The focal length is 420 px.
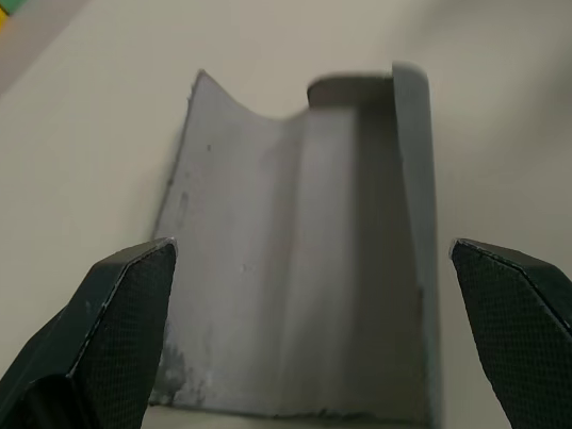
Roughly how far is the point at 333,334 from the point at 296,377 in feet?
0.07

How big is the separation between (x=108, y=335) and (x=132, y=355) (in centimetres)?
1.0

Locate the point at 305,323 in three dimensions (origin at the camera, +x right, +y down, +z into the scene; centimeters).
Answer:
(0.8, 4.5, 17.4)

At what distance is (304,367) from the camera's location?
0.538ft

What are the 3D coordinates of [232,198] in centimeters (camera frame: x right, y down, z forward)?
(-2.8, -0.8, 21.8)

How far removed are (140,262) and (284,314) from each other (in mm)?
109

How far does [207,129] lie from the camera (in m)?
0.21

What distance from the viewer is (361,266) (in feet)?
0.58

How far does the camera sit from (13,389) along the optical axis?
0.05m

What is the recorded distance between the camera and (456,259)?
0.333 ft

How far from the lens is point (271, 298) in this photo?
0.18 meters

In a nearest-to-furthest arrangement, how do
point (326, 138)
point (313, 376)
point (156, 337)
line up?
1. point (156, 337)
2. point (313, 376)
3. point (326, 138)

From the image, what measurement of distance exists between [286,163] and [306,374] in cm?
10.6

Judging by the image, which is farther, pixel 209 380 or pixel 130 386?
pixel 209 380

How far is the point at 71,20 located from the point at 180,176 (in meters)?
0.27

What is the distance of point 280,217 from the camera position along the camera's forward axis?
0.20 meters

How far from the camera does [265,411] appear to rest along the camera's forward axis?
0.16 meters

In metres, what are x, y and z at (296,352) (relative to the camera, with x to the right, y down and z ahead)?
(0.004, 0.056, 0.169)

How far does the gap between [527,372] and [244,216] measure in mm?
154

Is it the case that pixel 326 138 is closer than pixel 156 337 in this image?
No

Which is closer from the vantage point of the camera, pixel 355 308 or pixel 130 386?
pixel 130 386

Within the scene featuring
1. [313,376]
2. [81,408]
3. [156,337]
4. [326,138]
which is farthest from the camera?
[326,138]

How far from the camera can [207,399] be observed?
0.17 metres
